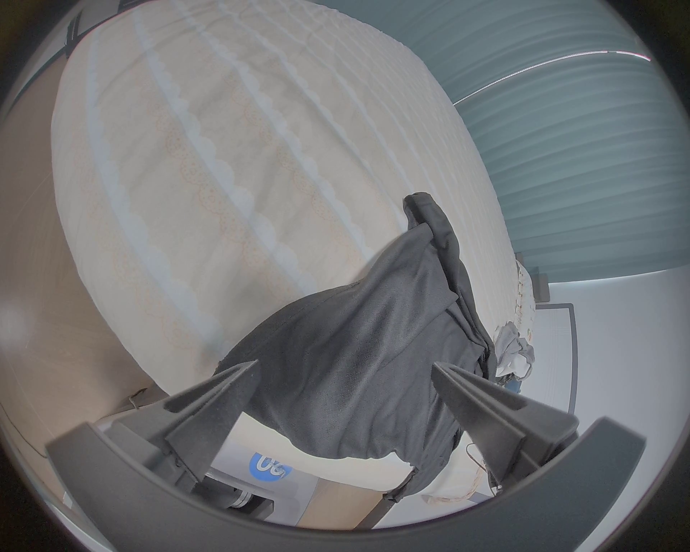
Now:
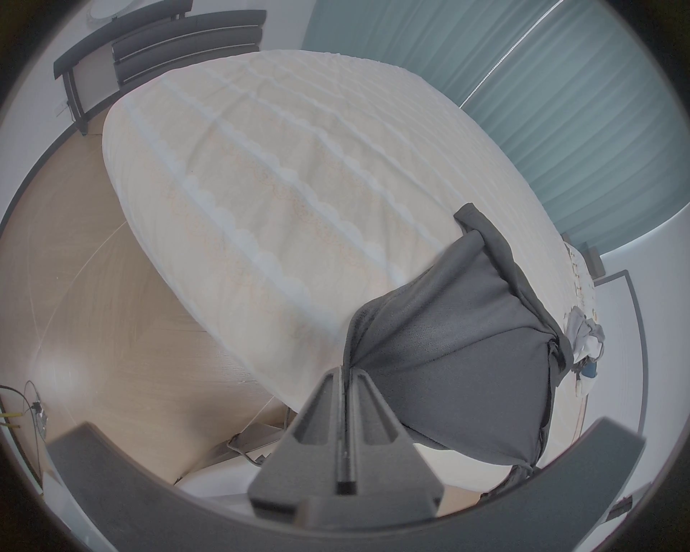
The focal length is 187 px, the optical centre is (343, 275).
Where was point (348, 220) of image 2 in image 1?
[222, 159]
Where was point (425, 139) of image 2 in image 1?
[385, 106]
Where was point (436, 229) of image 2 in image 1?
[347, 194]
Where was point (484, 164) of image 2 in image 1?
[450, 157]
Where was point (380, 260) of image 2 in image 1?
[246, 211]
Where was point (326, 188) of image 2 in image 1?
[214, 122]
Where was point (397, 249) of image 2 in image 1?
[276, 202]
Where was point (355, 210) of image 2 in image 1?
[238, 150]
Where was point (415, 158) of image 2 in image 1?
[357, 117]
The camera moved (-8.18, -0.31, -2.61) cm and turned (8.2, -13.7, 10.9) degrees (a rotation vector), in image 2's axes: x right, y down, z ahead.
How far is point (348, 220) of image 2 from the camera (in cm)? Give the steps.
Match in image 1: (222, 159)
Lens distortion: too large to triangulate
Depth ≈ 17.4 cm
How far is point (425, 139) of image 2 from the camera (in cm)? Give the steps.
Match in image 1: (385, 106)
Lens distortion: too large to triangulate
Depth ≈ 30.6 cm
